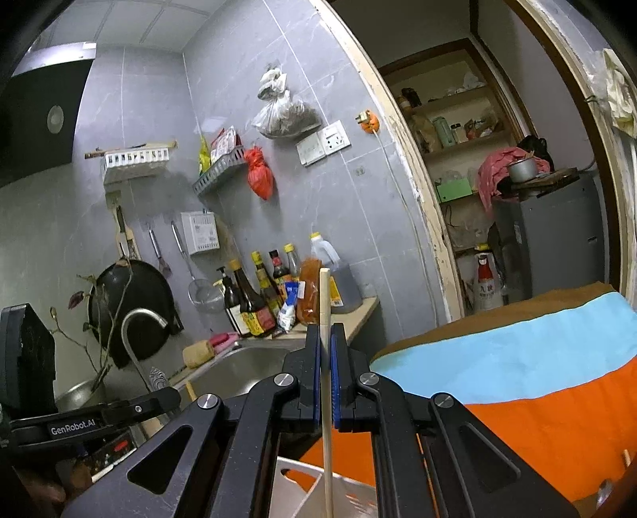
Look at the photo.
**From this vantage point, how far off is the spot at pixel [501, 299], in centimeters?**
Roughly 131.4cm

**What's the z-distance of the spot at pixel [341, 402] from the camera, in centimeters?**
Roughly 7.1cm

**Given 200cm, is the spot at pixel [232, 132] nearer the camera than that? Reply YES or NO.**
YES

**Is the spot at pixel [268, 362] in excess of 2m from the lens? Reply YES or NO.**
NO

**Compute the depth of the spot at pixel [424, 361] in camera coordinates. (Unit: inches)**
Roughly 13.6in

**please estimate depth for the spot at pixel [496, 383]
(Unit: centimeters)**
Roughly 23.0cm

